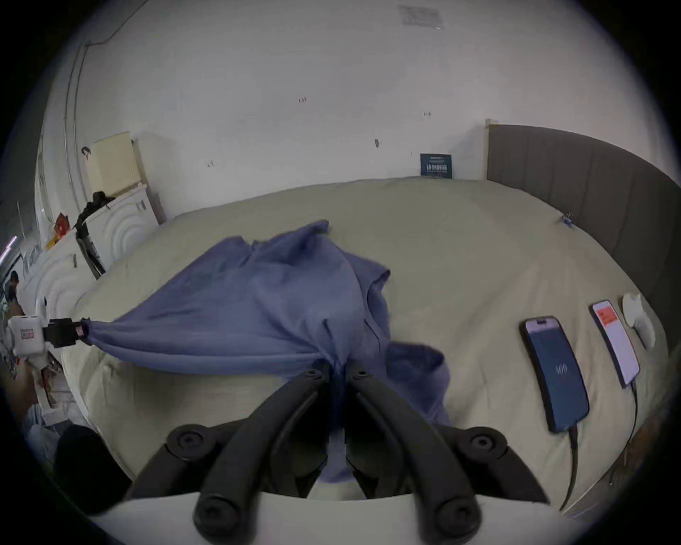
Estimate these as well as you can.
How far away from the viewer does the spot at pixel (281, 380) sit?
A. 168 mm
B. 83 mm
A
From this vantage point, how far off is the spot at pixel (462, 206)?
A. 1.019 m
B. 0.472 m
B
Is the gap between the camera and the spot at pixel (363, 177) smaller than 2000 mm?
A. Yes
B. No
A
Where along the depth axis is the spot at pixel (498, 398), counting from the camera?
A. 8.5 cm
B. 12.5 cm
B
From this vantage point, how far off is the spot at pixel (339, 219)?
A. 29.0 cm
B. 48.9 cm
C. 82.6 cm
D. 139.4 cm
B
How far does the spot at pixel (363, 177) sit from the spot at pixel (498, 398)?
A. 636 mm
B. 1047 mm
B
